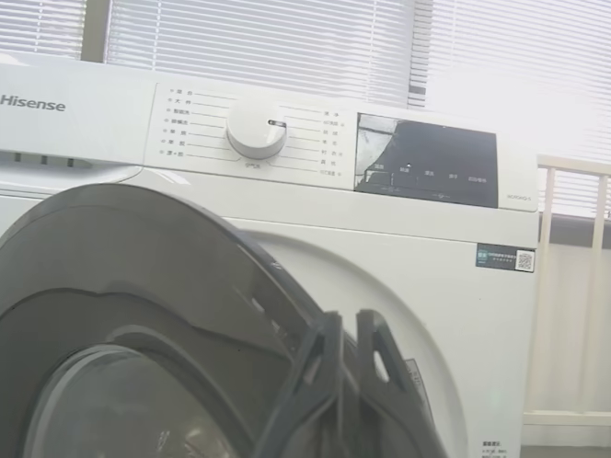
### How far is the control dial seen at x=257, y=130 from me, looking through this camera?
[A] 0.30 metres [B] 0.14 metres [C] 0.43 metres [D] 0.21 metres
C

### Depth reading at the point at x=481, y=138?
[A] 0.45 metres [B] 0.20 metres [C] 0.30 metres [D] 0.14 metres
A

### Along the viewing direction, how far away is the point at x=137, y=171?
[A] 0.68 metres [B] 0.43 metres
B

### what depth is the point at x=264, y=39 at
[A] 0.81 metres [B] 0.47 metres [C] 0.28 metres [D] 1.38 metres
D

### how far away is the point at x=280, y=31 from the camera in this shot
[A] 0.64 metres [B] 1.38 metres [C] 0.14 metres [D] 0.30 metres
B

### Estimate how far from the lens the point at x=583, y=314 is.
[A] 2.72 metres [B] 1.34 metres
B

